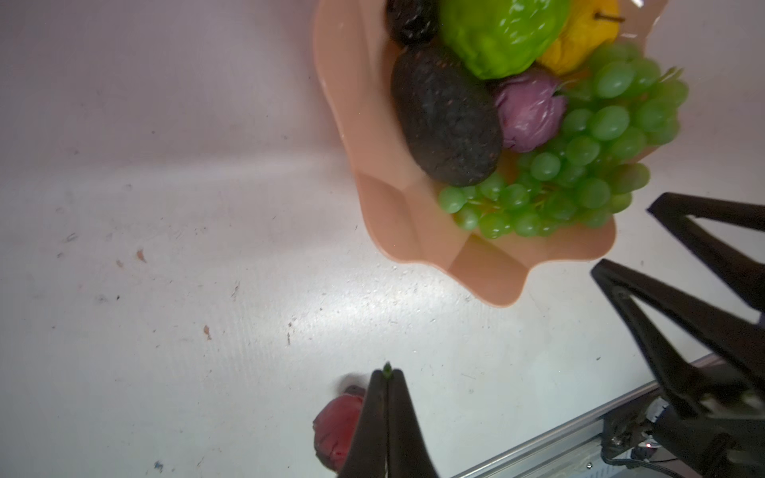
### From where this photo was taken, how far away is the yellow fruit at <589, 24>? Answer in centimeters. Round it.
15 cm

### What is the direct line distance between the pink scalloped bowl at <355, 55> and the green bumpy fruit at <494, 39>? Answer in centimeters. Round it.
7 cm

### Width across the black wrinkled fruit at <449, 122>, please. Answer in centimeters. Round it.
5 cm

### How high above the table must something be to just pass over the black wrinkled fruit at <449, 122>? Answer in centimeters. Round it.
6 cm

